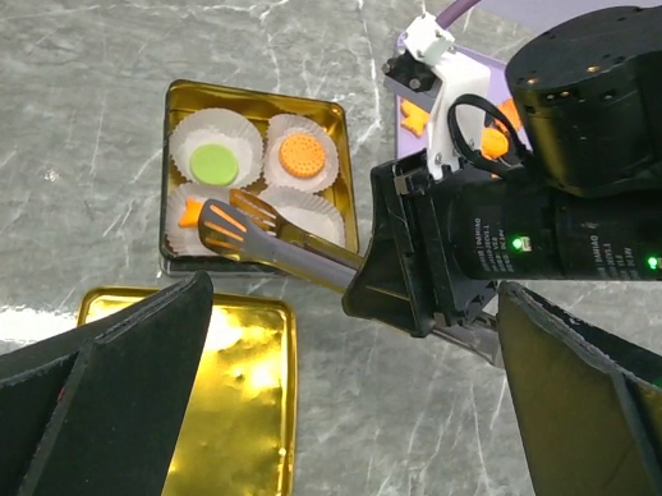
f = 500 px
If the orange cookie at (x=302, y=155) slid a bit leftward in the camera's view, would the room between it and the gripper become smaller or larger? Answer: Larger
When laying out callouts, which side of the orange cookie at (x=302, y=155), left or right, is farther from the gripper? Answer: Left
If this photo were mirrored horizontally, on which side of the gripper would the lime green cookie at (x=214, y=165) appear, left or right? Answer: Right
